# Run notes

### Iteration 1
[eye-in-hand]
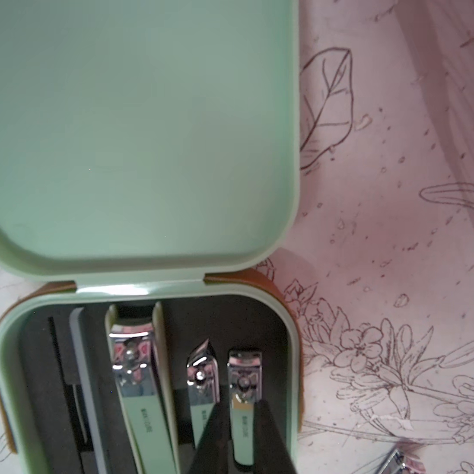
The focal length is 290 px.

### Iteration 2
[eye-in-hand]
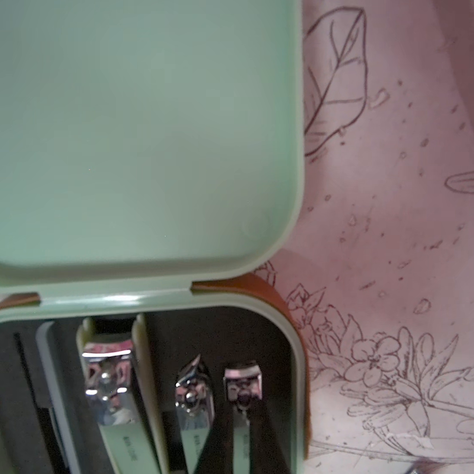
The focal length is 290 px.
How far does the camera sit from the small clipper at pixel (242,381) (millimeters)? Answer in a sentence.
From the viewpoint of this photo, the small clipper at pixel (242,381) is 93 millimeters away.

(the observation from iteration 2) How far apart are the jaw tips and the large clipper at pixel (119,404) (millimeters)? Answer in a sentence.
The separation between the fingertips and the large clipper at pixel (119,404) measures 39 millimeters.

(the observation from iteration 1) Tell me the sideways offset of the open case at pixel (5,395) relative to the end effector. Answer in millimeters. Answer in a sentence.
Taken left-right from the claw, the open case at pixel (5,395) is located 85 millimeters to the left.

